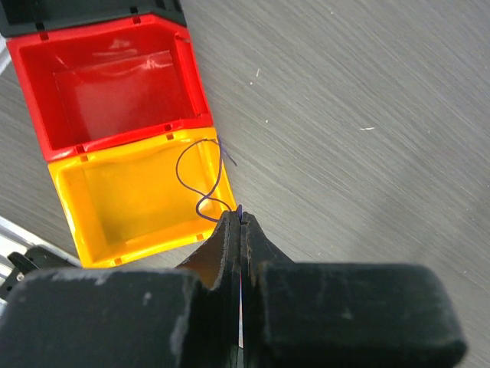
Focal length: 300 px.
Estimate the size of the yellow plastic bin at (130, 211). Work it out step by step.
Actual size ≈ 16.3 cm
Opposite edges: (66, 218), (215, 178)
Size in pixels = √((215 − 66)² + (218 − 178)²) = 154 px
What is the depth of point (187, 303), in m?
0.037
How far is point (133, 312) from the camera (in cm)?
3.1
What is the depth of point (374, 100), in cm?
45.5
